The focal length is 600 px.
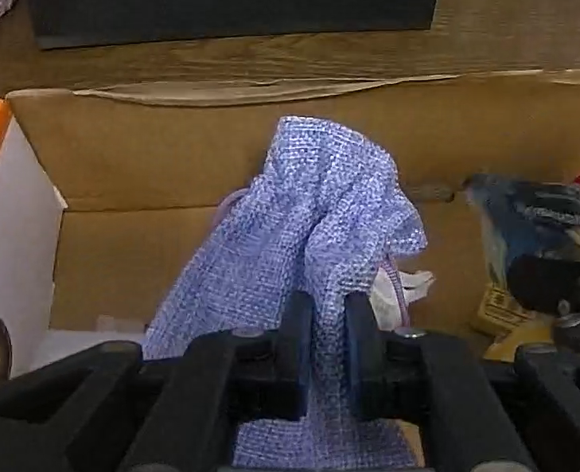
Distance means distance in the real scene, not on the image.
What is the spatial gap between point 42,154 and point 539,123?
8.52 inches

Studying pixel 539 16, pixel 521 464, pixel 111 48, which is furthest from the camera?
pixel 539 16

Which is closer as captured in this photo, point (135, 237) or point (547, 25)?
point (135, 237)

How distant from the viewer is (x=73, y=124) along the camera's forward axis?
0.733 feet

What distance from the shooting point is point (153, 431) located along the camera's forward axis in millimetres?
74

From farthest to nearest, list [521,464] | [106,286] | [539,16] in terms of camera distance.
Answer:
[539,16] > [106,286] > [521,464]

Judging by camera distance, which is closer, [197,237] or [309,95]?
[309,95]

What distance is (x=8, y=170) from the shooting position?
8.24 inches

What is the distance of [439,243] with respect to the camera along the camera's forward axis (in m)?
0.259

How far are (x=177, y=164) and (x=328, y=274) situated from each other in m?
0.113

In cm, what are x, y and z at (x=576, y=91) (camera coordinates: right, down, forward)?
(12.3, -6.0, 22.9)

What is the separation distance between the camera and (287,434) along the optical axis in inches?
5.45

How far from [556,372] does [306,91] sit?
160 mm

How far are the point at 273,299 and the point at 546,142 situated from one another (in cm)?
16.6

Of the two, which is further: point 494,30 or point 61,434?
point 494,30

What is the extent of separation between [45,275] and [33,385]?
0.166 metres

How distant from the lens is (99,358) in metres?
0.094

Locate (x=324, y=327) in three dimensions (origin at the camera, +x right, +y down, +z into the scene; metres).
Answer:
(0.008, 0.023, 0.148)

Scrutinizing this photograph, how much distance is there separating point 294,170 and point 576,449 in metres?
0.129

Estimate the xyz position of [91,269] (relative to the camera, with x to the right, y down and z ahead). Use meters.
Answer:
(-0.086, 0.016, 0.249)

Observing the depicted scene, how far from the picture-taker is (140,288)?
244 mm

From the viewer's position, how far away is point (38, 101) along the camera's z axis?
0.698 ft

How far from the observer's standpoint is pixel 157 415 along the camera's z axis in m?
0.078
